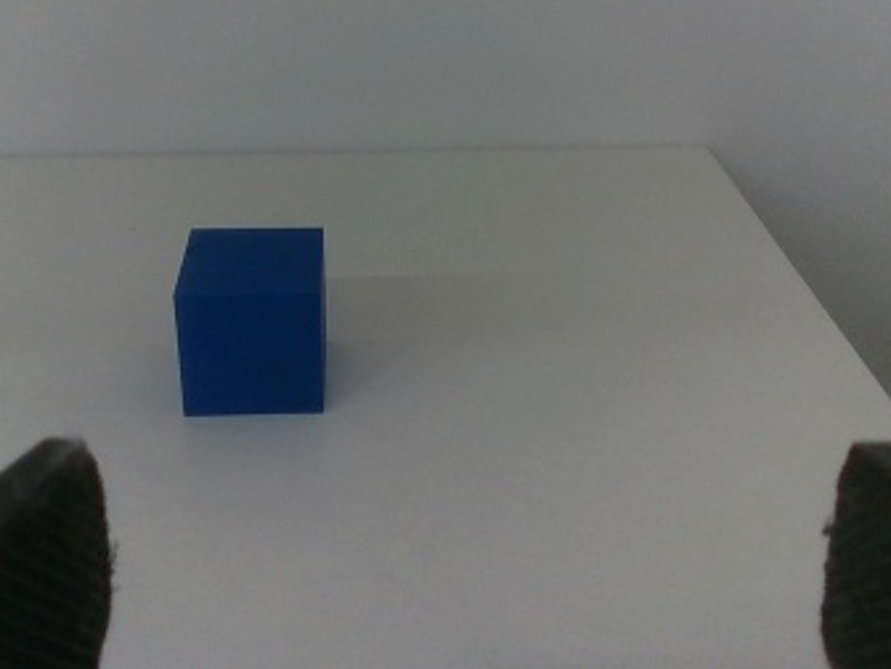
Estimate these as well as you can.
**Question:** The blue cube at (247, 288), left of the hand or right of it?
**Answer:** left

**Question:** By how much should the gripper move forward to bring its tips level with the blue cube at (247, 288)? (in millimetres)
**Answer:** 271

